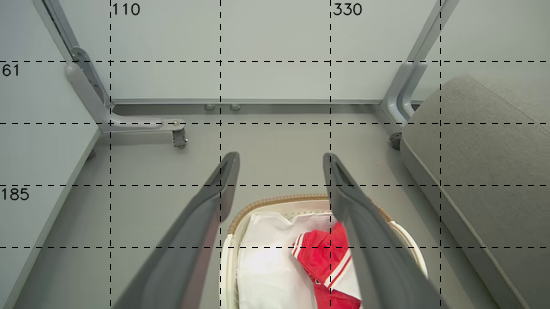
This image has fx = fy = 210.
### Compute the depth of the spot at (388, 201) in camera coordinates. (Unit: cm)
~58.3 centimeters

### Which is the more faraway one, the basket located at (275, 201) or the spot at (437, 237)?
The spot at (437, 237)

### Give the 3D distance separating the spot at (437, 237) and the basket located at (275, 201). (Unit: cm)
~46.1 centimeters

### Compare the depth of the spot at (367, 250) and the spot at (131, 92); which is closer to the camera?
The spot at (367, 250)

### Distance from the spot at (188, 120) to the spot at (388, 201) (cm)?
~67.1 centimeters

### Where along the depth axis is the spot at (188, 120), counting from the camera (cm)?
~71.5 centimeters

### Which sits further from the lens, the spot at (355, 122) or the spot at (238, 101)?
The spot at (355, 122)

